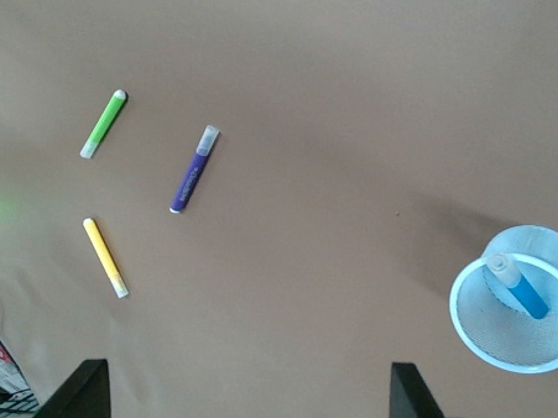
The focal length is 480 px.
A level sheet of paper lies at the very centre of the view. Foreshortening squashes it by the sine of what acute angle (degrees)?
Roughly 53 degrees.
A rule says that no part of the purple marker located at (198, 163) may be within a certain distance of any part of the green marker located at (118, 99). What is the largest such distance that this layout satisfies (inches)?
Roughly 5 inches.
